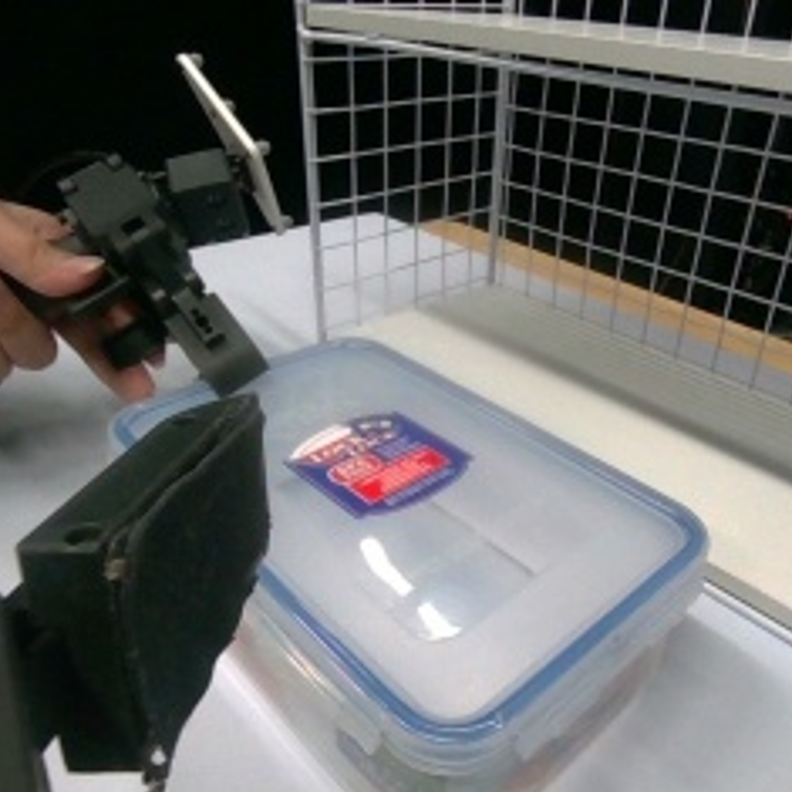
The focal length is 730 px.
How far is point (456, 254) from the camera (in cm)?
62.6
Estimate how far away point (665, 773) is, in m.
0.232
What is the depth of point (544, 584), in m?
0.205
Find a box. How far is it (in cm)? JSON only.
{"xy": [480, 574], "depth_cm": 20.7}
